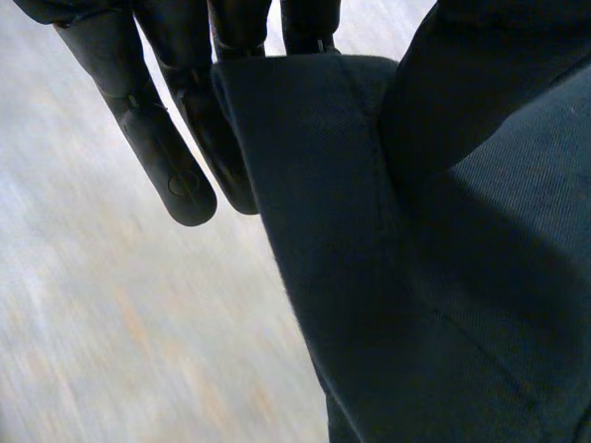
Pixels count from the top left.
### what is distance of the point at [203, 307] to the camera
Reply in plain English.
I'd say 22.5 inches.

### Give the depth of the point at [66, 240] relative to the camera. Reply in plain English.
Close to 24.8 inches.

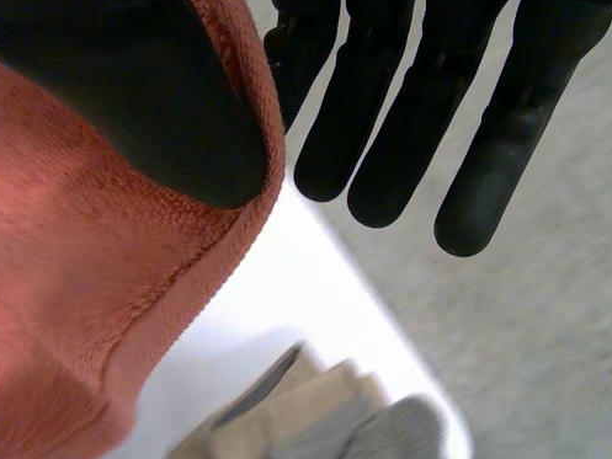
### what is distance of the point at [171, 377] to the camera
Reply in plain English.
I'd say 14.4 inches.

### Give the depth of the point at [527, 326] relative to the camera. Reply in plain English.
Close to 24.3 inches.

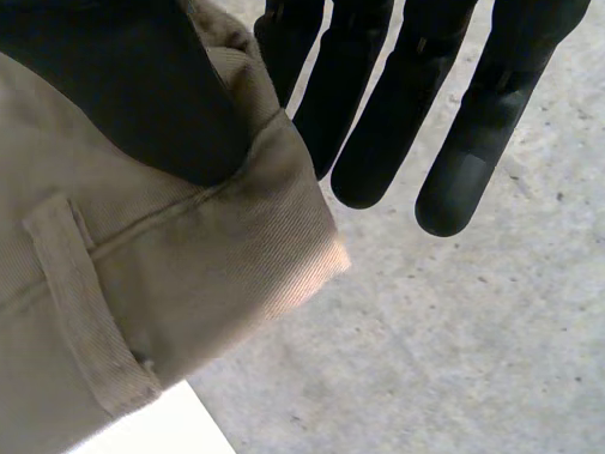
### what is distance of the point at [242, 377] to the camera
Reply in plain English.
I'd say 28.1 inches.

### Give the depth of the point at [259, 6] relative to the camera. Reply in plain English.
Close to 27.9 inches.

